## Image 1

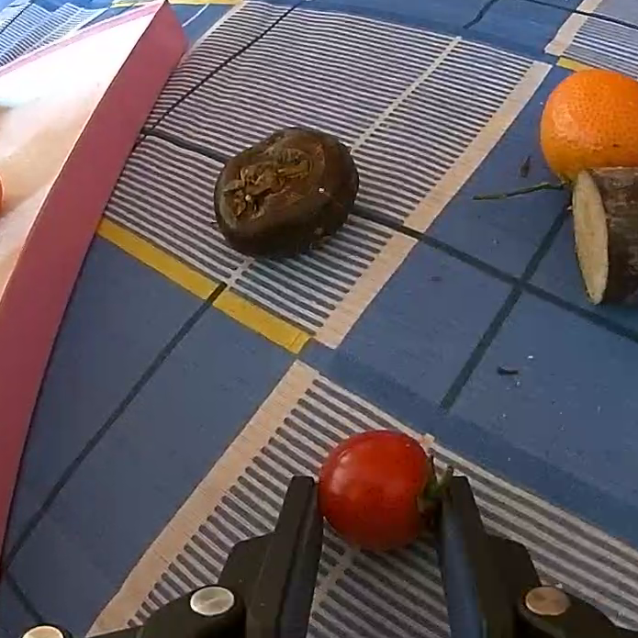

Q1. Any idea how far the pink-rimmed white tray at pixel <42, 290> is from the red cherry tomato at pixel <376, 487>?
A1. 129mm

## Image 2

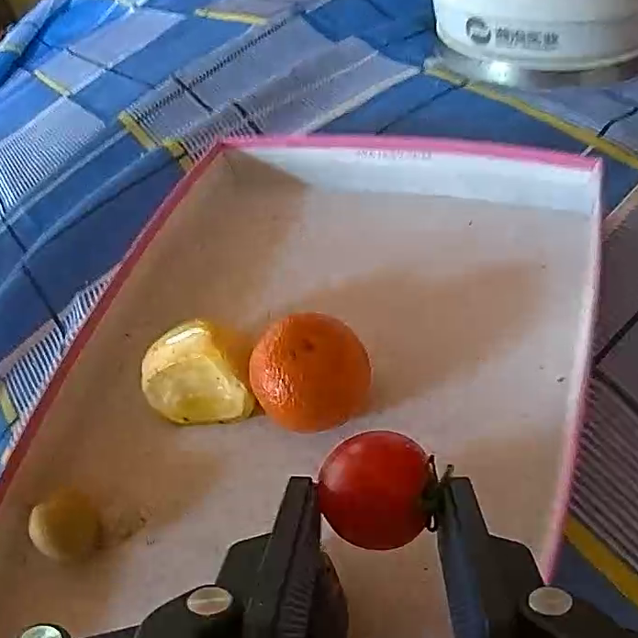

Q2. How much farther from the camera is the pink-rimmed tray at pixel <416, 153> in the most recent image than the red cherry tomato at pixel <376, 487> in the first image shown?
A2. 126mm

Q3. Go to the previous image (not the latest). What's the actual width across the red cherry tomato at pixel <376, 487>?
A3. 23mm

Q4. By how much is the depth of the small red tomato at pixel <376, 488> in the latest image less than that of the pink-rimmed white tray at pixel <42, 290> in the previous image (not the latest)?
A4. 51mm

